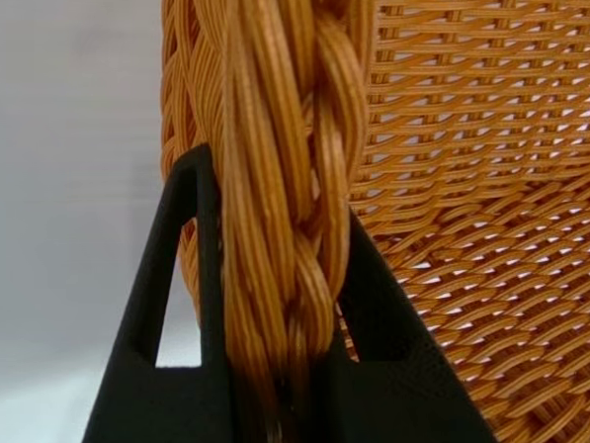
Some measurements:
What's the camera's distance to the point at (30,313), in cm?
Close to 22.9cm.
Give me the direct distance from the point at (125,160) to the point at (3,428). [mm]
118mm
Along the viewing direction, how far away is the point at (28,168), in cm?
Somewhere near 20.5cm.
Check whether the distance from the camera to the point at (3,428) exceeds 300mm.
no
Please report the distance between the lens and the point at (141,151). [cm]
23.1cm.
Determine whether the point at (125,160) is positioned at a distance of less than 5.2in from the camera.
no
